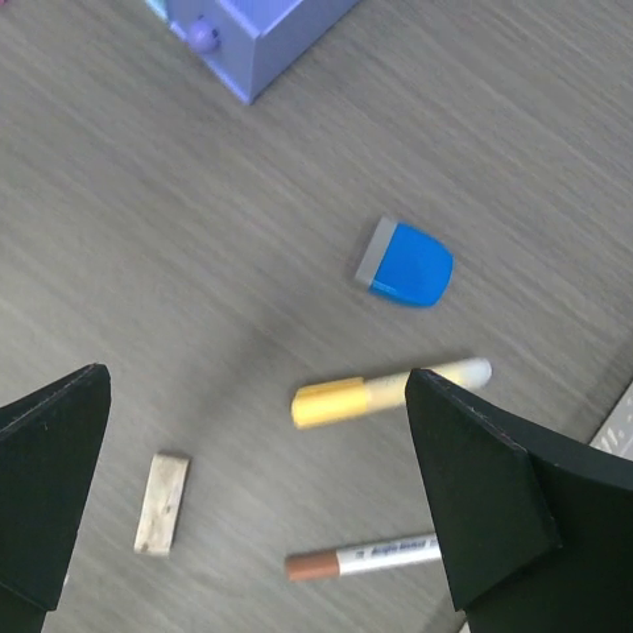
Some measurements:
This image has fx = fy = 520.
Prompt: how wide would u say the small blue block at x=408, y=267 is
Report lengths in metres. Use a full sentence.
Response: From the image, the width of the small blue block at x=408, y=267 is estimated at 0.051 m.

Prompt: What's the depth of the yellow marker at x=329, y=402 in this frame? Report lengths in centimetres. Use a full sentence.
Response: The yellow marker at x=329, y=402 appears at a camera distance of 29.2 cm.

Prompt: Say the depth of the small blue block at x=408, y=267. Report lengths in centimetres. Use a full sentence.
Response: The depth of the small blue block at x=408, y=267 is 29.9 cm.

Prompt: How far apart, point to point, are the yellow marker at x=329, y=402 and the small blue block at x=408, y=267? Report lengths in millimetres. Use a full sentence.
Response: The distance of the yellow marker at x=329, y=402 from the small blue block at x=408, y=267 is about 91 mm.

